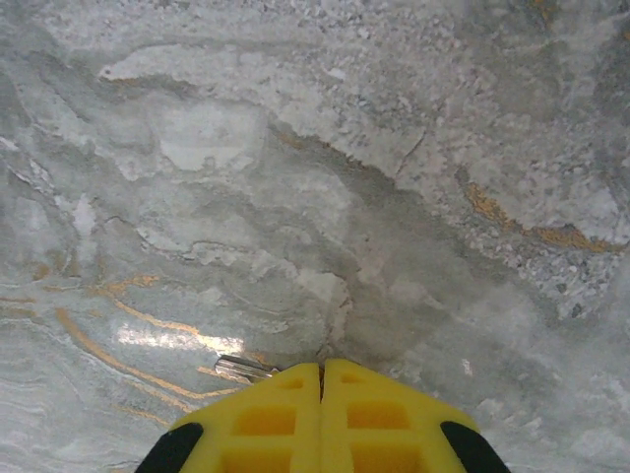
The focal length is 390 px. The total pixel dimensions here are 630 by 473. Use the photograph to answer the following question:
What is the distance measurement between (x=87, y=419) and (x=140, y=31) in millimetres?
99

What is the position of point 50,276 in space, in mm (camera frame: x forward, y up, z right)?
(96, -10, -67)

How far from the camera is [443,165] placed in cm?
8.0

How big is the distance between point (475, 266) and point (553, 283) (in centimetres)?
1.7

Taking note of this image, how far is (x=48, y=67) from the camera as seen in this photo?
84mm

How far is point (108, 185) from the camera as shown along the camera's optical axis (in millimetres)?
89

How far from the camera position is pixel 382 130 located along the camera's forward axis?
0.080 meters

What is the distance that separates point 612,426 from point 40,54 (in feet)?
0.506

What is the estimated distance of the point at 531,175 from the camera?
7.9 cm

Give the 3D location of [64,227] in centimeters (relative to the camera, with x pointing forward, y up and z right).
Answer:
(9.2, 0.2, -6.1)

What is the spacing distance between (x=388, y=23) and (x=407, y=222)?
0.132 feet

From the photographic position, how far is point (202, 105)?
83mm

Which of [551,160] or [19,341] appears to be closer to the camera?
[551,160]

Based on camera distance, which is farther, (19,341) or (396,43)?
(19,341)

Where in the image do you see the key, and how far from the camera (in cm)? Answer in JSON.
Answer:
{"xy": [241, 367], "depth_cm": 9.5}

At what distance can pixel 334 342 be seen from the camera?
91 mm

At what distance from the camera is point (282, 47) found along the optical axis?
79 millimetres
